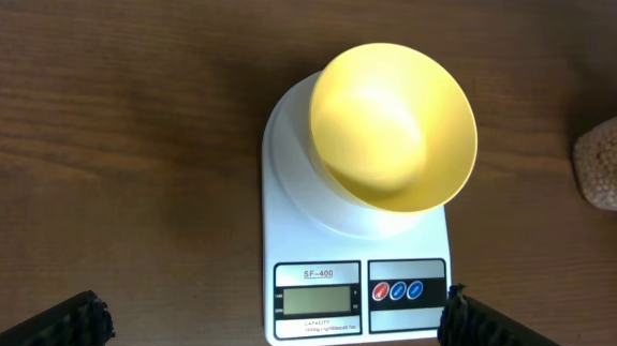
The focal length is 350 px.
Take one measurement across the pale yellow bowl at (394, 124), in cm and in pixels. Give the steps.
Real span ~ 11.3 cm
Edges: (310, 128), (475, 128)
Span in pixels = 475 - 310 = 165 px
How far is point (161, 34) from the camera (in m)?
0.300
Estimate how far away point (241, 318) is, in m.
0.262
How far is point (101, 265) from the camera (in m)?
0.252
